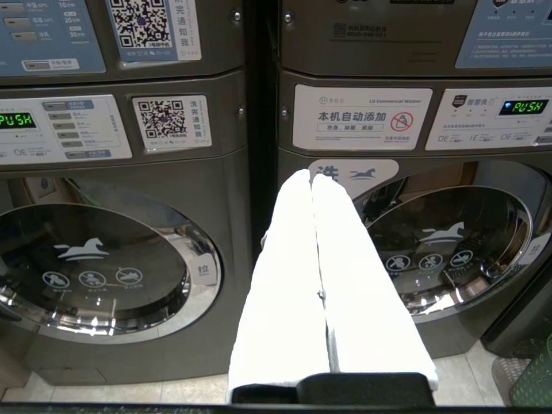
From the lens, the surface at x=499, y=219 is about 0.776 metres away.
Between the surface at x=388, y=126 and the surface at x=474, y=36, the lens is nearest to the surface at x=474, y=36.
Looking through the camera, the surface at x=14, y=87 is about 0.475 metres away.
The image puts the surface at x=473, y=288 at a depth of 0.937 metres.
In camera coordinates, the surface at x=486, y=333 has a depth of 1.260 metres.
